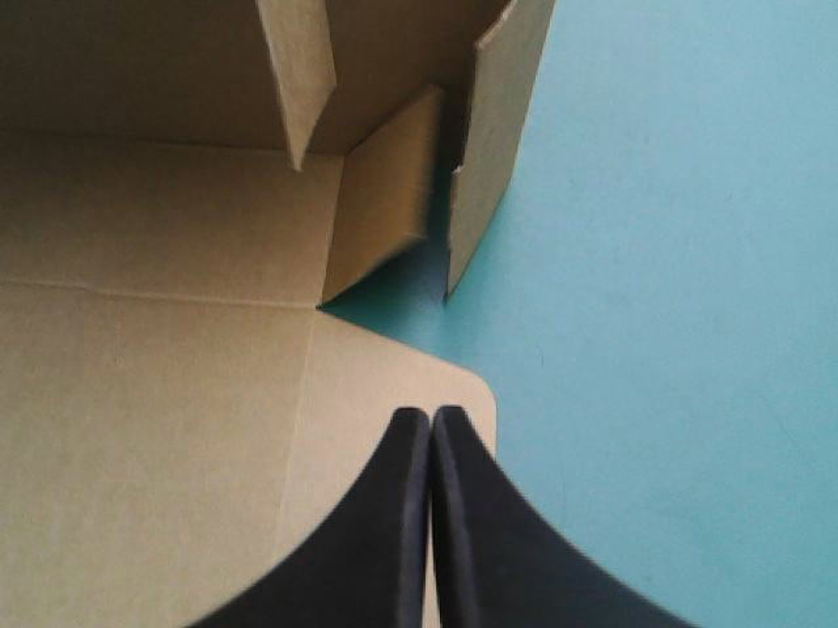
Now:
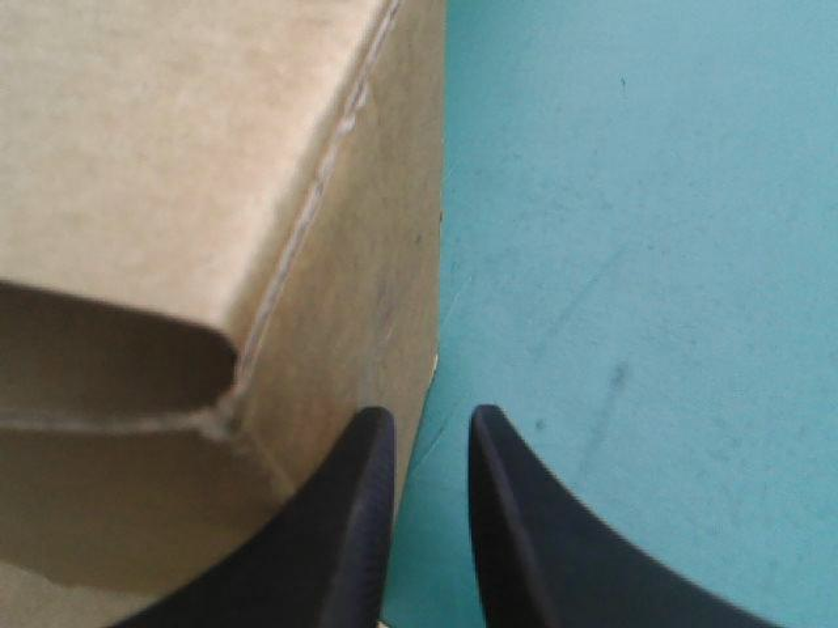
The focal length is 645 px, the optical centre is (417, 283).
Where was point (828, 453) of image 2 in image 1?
[645, 186]
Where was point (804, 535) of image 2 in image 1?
[640, 230]
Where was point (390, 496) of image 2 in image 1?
on the gripper
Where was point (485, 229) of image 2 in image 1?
hidden
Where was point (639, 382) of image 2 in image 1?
[527, 167]
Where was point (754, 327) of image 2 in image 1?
[590, 126]
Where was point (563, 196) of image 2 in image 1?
hidden
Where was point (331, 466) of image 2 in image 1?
on the gripper
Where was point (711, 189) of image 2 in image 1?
[549, 54]
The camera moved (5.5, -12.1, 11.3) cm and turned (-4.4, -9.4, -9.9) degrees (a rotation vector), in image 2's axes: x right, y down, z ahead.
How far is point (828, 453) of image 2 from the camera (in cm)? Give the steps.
Match in image 1: (645, 186)
Lens distortion: small
With the camera's turn undone = (645, 186) rotated by (4.4, 9.4, 9.9) degrees = (796, 179)
Parallax in y = 179 - 453 = -274 px
Pixels from centre = 179 - 283 = -104 px
Depth = (focal length * move down - pixels from centre * move ahead) / parallax = (645 * (-12.1) - (-104) * 11.3) / (-274) = (-7804.5 - (-1175.2)) / (-274) = -6629.3 / (-274) = 24.2 cm
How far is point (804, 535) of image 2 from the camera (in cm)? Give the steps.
Match in image 1: (640, 230)
Lens distortion: small
With the camera's turn undone = (640, 230) rotated by (4.4, 9.4, 9.9) degrees = (780, 226)
Parallax in y = 226 - 535 = -309 px
Pixels from centre = 226 - 283 = -57 px
Depth = (focal length * move down - pixels from centre * move ahead) / parallax = (645 * (-12.1) - (-57) * 11.3) / (-309) = (-7804.5 - (-644.1)) / (-309) = -7160.4 / (-309) = 23.2 cm
